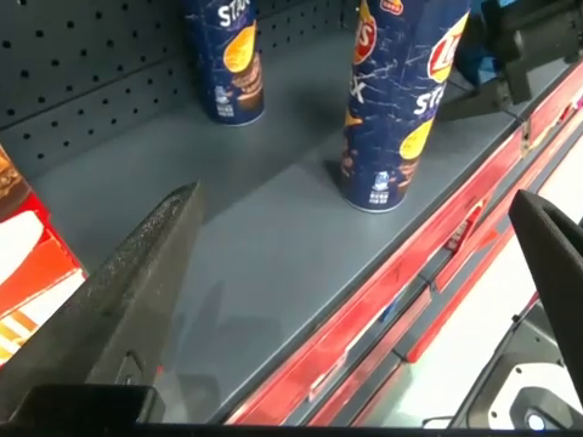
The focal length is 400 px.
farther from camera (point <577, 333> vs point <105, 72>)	Point <105, 72>.
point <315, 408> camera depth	25.8 inches.
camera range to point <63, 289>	7.1 inches.
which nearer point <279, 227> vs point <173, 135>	Point <279, 227>.
